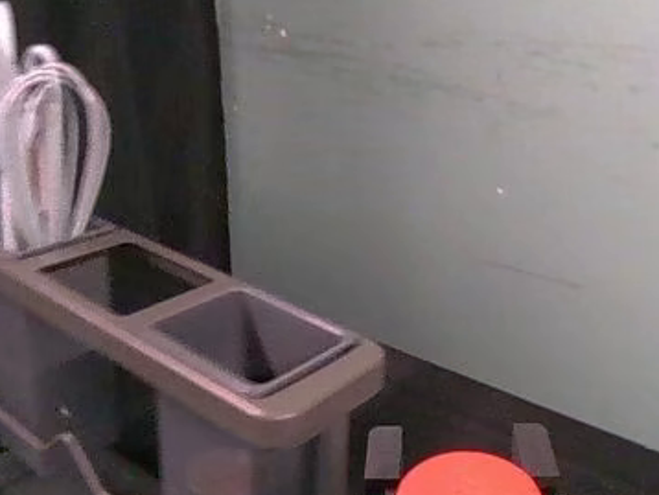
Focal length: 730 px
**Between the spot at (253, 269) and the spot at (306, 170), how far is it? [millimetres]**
~201mm

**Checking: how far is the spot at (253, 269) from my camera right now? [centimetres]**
~109.9cm

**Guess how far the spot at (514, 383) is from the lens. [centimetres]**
~87.7cm

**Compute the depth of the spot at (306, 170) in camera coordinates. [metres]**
~0.974m

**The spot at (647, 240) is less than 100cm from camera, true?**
yes

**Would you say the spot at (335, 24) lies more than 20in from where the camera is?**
yes

